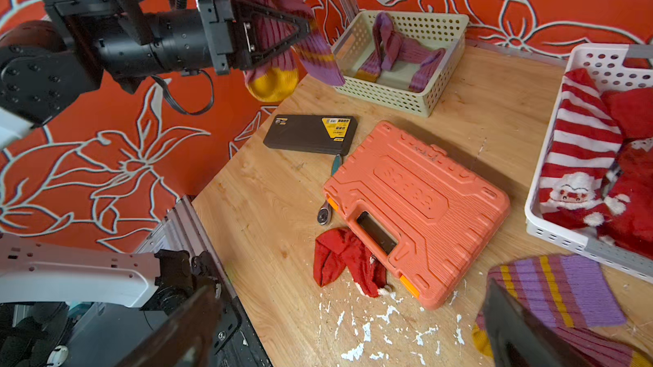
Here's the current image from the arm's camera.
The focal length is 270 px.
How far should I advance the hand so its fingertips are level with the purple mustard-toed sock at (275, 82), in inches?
11.2
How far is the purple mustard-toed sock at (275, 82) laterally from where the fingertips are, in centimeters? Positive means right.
-10.0
